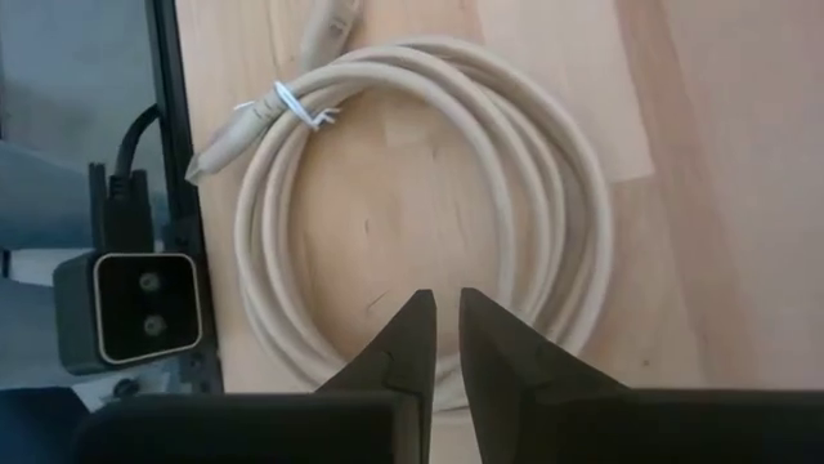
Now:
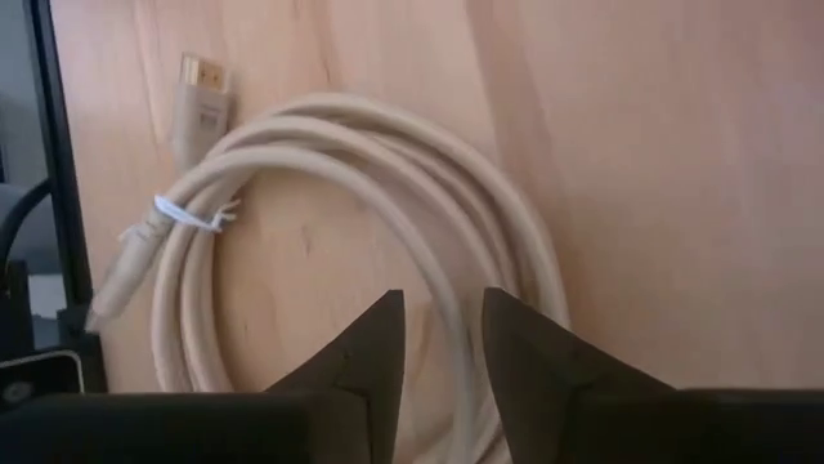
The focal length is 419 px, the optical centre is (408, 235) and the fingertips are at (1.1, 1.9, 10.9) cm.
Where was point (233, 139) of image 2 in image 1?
[361, 55]
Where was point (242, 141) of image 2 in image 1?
[369, 58]
